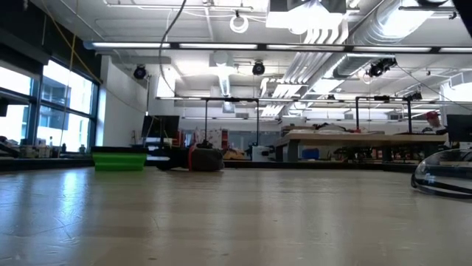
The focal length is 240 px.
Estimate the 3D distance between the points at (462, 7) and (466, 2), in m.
0.009
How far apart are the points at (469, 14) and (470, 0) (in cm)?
2.1
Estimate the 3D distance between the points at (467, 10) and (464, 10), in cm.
0.5
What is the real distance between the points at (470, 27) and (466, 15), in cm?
2.0
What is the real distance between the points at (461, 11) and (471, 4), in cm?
1.7
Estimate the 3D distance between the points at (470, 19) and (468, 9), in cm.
1.5
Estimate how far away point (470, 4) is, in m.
0.37
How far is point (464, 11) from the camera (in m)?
0.39
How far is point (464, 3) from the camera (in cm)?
38.1
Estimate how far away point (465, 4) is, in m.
0.38
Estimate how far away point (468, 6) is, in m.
0.38
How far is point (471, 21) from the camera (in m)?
0.38
